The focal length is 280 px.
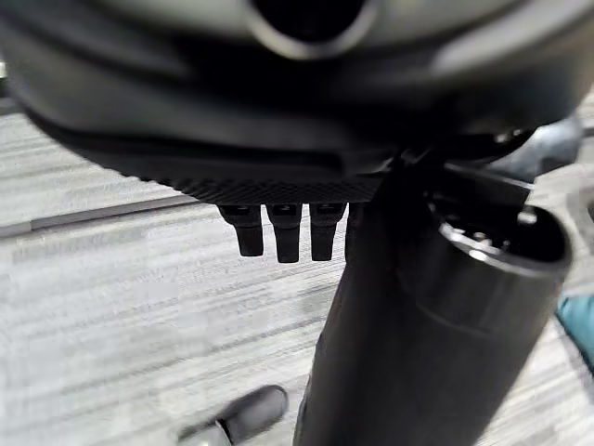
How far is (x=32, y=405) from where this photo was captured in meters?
0.529

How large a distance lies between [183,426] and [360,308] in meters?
0.648

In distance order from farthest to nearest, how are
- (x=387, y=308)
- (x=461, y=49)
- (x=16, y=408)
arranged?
(x=16, y=408) > (x=387, y=308) > (x=461, y=49)

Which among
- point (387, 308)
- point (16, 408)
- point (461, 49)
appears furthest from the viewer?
point (16, 408)

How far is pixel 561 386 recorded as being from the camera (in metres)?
0.716

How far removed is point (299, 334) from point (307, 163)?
2.022 ft

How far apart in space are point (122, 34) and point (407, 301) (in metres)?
0.072

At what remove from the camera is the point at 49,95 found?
4.9 cm

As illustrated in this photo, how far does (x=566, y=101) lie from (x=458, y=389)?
0.065m

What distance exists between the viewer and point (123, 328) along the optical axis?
23.40 inches

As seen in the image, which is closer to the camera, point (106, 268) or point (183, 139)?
point (183, 139)

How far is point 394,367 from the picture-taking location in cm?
7.1

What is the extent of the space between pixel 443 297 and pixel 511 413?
2.864ft

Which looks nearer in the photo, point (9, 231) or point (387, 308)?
point (387, 308)

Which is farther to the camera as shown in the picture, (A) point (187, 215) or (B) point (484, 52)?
(A) point (187, 215)

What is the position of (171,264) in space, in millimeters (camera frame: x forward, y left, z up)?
(651, 323, -70)

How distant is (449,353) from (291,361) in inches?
23.87

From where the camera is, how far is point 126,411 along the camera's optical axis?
0.546 m

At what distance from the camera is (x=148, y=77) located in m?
0.047

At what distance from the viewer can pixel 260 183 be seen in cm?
7.6

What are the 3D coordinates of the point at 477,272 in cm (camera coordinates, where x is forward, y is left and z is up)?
(5.6, -3.3, -0.8)

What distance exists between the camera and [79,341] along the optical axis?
577 mm

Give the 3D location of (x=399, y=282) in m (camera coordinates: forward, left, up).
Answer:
(0.066, -0.021, -0.011)
